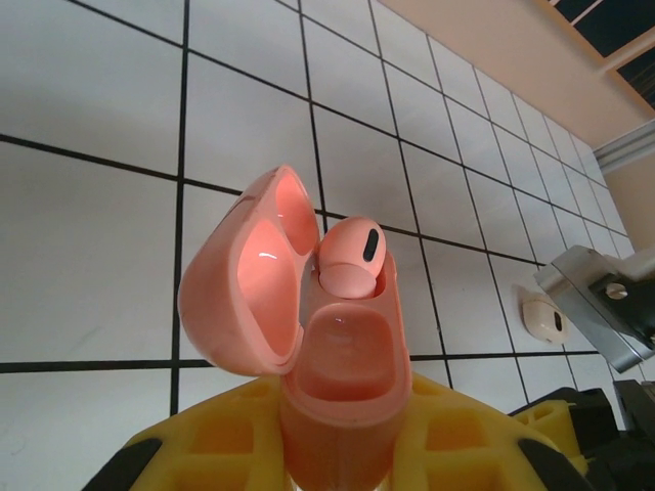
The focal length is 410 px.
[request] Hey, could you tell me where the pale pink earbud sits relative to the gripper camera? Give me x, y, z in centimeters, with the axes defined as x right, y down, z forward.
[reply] (0.6, 0.0, 8.7)
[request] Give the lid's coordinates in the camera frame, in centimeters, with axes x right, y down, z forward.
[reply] (-1.2, 0.6, 5.9)
